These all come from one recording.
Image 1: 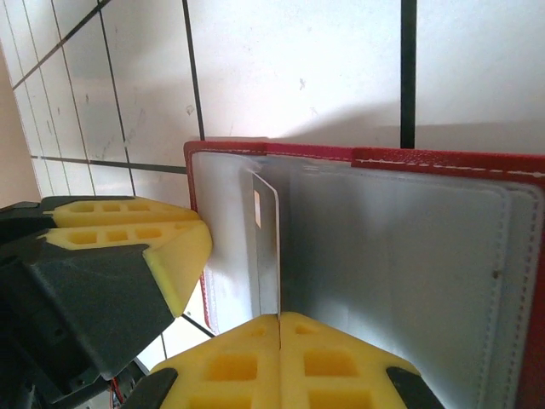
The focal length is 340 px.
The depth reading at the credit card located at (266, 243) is 5.0 inches.
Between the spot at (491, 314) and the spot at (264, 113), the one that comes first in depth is the spot at (491, 314).
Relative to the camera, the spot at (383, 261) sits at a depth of 3.7 inches.
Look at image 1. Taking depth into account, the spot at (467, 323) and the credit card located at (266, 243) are 2.7 inches apart.
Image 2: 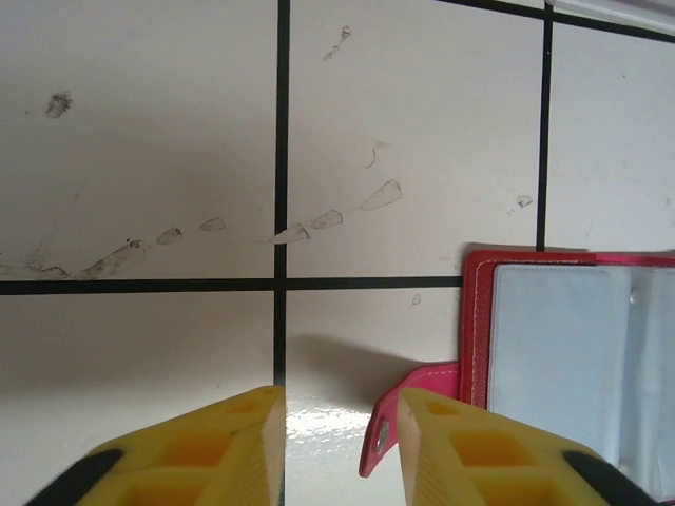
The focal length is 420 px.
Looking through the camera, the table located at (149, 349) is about 4.9 inches away.
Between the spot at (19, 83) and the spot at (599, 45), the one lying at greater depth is the spot at (599, 45).
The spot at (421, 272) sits 5.8 inches from the camera.
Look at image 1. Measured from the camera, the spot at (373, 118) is 3.7 inches away.
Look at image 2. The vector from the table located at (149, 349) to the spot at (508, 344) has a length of 4.8 inches.
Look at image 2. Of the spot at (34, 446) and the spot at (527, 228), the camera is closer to the spot at (34, 446).
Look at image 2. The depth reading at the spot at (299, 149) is 5.3 inches.
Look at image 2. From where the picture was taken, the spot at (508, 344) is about 6.0 inches away.
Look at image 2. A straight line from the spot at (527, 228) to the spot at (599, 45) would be 3.1 inches long.
